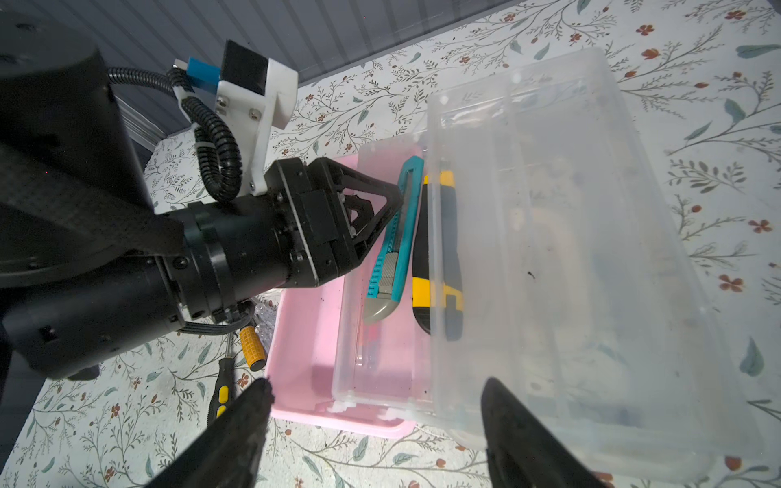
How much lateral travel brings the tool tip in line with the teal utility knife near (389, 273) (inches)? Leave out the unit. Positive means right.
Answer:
+0.5
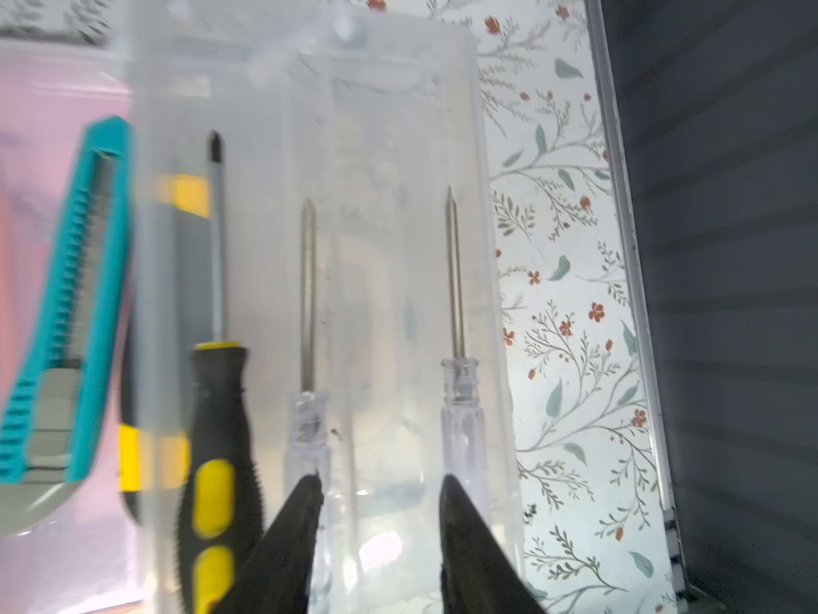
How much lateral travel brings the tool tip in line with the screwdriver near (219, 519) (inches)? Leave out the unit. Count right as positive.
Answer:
-1.8
